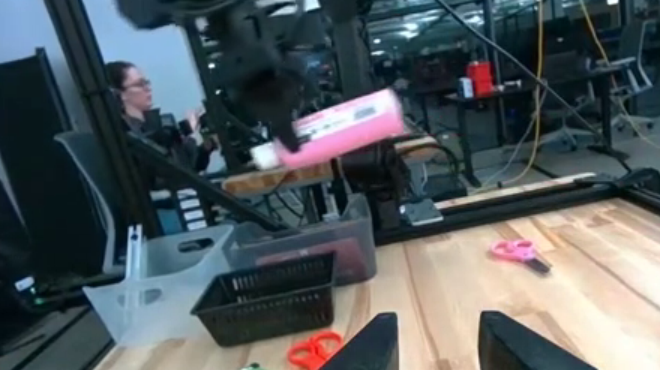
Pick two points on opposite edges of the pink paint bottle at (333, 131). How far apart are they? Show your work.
True size ≈ 17.2 cm
Edge pixels: (254, 160), (401, 108)
Apparent size = √((401 - 254)² + (160 - 108)²) = 156 px
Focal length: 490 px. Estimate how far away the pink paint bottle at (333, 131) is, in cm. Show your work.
Distance from the camera = focal length × true size / apparent size = 490 × 17.2 / 156 = 54.0 cm
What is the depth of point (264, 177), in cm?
173.3
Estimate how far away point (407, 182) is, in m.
0.74
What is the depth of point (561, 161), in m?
4.00
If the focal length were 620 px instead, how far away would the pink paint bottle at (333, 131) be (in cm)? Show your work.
Distance from the camera = focal length × true size / apparent size = 620 × 17.2 / 156 = 68.4 cm
